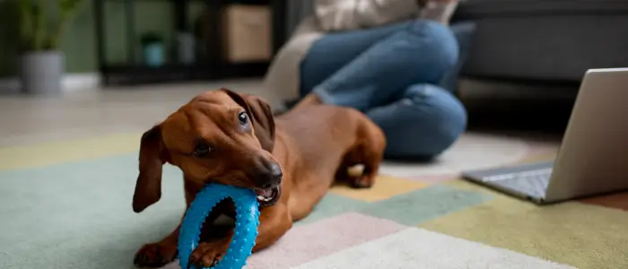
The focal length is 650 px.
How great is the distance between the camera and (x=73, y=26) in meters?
4.29

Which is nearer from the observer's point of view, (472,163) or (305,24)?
(472,163)

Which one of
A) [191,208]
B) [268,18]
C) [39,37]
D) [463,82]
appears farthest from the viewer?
[268,18]

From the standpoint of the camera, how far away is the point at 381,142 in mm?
1580

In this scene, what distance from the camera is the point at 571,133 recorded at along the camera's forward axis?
4.14ft

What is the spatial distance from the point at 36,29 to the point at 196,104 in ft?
10.8

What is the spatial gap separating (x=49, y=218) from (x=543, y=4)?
1.69 meters

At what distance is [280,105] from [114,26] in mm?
2479

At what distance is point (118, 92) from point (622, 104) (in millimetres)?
3184

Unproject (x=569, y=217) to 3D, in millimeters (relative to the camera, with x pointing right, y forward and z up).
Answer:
(484, 1228, -157)

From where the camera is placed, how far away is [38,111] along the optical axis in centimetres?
300

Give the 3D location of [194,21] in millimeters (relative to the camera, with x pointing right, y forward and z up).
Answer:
(-902, 4879, 848)

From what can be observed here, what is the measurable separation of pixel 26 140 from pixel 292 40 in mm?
987

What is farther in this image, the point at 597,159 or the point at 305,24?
the point at 305,24

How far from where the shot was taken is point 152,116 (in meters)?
2.78

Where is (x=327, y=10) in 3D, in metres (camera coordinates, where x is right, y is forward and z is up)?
(0.05, 2.48, 0.48)

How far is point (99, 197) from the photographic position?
1.41m

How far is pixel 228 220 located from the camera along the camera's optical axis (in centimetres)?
121

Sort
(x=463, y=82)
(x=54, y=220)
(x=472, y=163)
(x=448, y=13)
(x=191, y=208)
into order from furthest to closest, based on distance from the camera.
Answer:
(x=463, y=82)
(x=448, y=13)
(x=472, y=163)
(x=54, y=220)
(x=191, y=208)

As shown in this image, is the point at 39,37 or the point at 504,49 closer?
the point at 504,49

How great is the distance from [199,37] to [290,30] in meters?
1.27

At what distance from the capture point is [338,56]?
7.00ft

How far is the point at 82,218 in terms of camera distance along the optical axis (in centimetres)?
125
